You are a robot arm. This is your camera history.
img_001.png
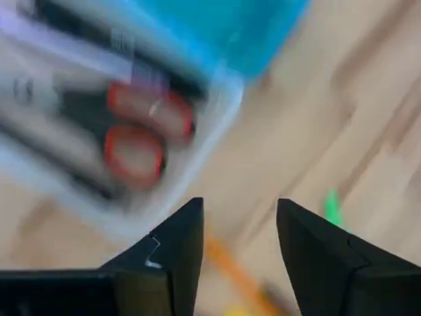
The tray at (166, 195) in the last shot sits 21.9 cm from the camera.
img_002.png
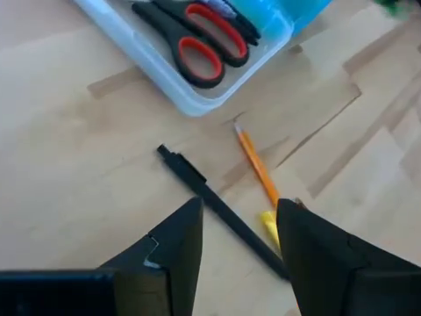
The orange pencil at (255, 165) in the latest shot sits 23.9 cm from the camera.
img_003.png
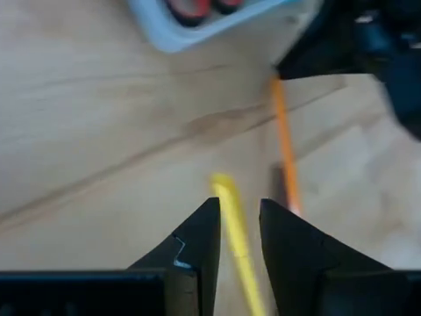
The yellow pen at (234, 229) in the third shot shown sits 21.0 cm from the camera.
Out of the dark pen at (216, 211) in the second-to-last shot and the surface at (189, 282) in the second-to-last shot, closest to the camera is the surface at (189, 282) in the second-to-last shot.
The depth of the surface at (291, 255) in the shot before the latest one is 8.9 cm.
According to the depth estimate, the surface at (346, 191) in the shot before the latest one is 27.8 cm from the camera.
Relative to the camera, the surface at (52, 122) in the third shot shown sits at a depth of 15.9 cm.
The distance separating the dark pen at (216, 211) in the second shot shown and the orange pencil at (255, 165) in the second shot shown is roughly 5.4 cm.
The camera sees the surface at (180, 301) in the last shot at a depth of 3.8 cm.
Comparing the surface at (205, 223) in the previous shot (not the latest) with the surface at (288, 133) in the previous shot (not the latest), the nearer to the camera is the surface at (205, 223) in the previous shot (not the latest).
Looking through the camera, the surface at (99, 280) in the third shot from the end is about 3.5 cm away.
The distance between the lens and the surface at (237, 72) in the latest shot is 23.9 cm.
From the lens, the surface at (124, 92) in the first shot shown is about 21.6 cm away.
